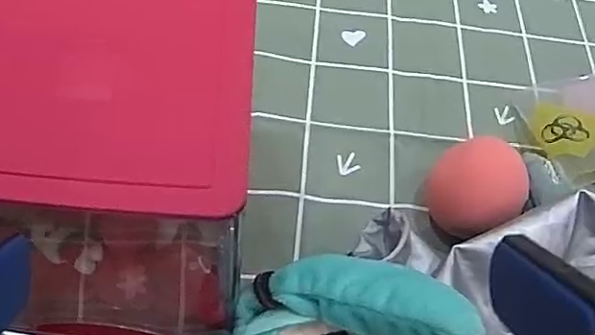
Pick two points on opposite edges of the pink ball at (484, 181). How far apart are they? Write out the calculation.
Real size ≈ 5.1 cm
Endpoints: (427, 208), (524, 164)
Size in pixels = sqrt((524 - 427)^2 + (208 - 164)^2) = 107 px
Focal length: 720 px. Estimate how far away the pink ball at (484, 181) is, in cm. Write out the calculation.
Distance = focal length * real size / size in pixels = 720 * 5.1 / 107 = 34.3 cm
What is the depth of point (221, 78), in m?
0.257
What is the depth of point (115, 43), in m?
0.265
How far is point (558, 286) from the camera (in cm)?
11.1
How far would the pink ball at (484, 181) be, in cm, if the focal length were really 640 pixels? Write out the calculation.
Distance = focal length * real size / size in pixels = 640 * 5.1 / 107 = 30.5 cm
